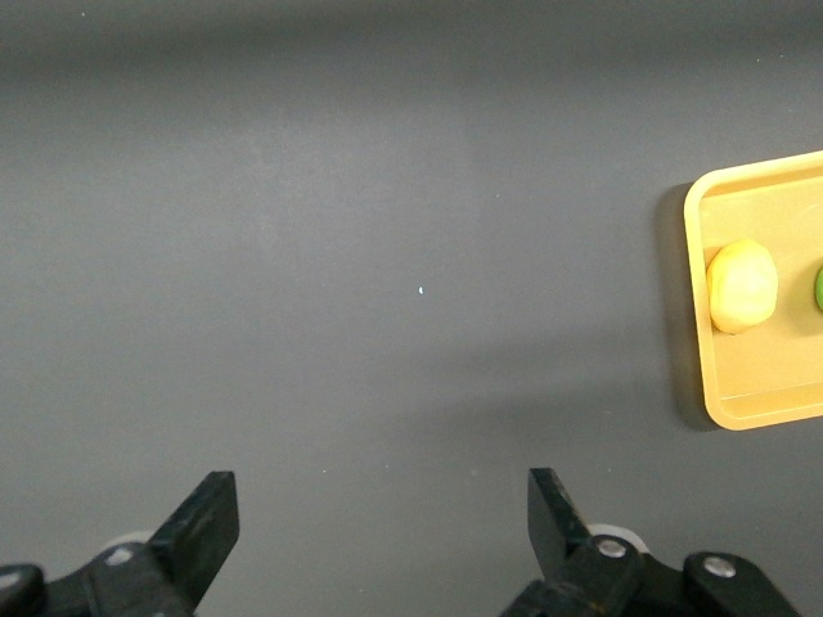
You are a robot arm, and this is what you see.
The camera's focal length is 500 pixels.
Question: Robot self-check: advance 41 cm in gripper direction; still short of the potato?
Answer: No

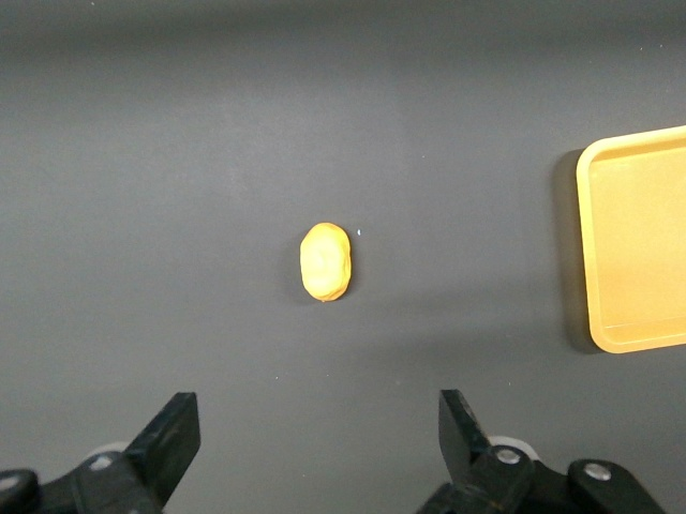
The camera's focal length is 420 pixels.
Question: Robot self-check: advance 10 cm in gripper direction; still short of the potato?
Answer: Yes

